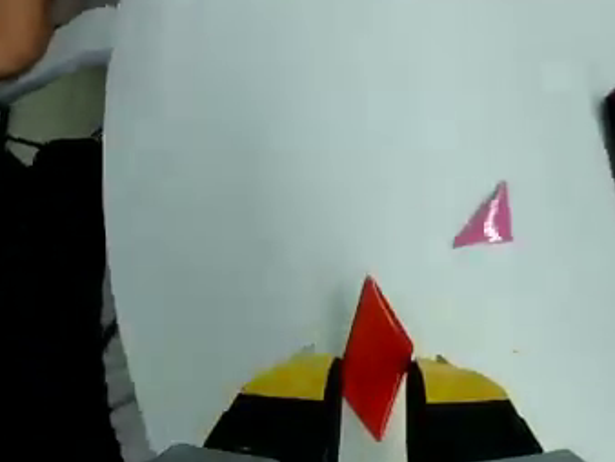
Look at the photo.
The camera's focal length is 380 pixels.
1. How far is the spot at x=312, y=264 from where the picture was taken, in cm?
17.4
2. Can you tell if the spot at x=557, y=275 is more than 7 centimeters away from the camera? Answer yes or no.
Yes.
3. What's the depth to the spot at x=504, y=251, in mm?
160
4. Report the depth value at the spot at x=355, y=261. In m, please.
0.171
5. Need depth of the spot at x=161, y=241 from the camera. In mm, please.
188
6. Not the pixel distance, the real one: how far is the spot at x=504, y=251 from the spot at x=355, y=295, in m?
0.072
